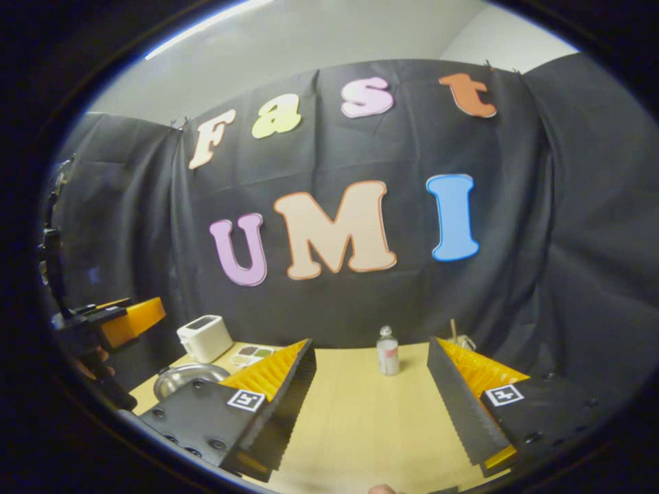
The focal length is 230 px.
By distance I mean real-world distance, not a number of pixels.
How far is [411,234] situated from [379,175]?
238 mm

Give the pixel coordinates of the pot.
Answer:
[189, 379]

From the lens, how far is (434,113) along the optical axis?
1.917 ft

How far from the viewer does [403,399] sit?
41.2 centimetres

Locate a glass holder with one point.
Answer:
(461, 339)

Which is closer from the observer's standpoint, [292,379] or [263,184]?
[292,379]

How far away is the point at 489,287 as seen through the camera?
61.7 cm

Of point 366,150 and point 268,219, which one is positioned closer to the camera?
point 366,150

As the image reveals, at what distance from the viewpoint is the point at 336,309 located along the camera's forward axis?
0.76m

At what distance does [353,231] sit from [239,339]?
778 mm

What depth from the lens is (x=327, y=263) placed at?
0.73 meters

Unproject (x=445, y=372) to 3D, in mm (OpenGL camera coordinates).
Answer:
(60, -79, -91)

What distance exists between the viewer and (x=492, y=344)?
64.6 centimetres

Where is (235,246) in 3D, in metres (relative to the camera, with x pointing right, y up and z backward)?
(-0.380, 0.004, -0.834)

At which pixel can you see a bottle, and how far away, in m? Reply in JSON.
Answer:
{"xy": [386, 351], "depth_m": 0.539}

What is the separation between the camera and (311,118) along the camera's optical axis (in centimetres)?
69.7

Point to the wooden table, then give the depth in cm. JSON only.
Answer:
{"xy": [355, 418], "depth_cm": 37.5}

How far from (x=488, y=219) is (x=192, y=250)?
125.3 centimetres

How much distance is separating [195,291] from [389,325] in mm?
916

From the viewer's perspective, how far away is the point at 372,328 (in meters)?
0.74

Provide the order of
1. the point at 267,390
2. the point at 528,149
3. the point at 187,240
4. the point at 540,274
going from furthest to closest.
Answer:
the point at 187,240, the point at 540,274, the point at 528,149, the point at 267,390
